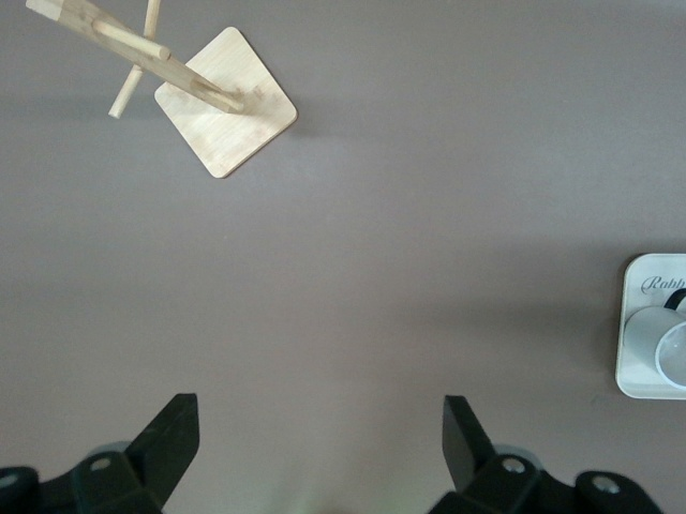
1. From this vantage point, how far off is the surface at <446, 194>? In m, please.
0.608
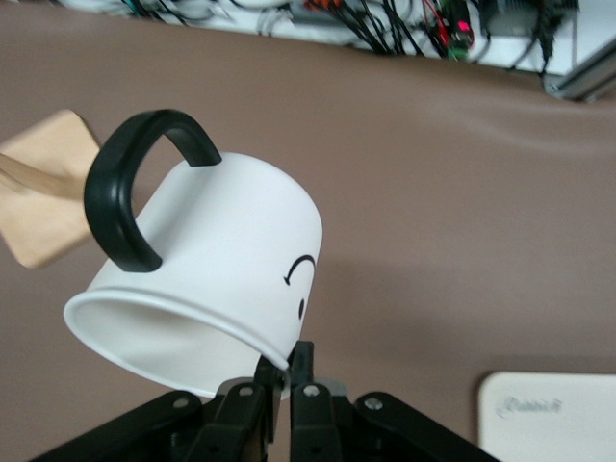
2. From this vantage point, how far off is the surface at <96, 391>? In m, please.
0.470
